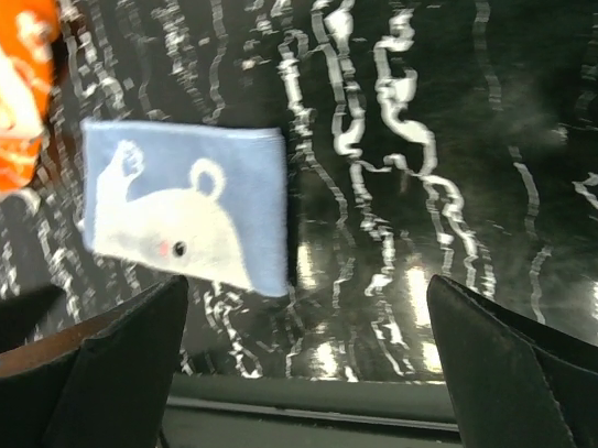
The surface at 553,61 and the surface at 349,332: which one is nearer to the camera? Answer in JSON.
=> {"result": "surface at 553,61"}
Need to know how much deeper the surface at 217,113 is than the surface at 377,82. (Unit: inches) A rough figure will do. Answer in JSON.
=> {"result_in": 3}
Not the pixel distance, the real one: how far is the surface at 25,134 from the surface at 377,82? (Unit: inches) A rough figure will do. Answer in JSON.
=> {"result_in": 16}
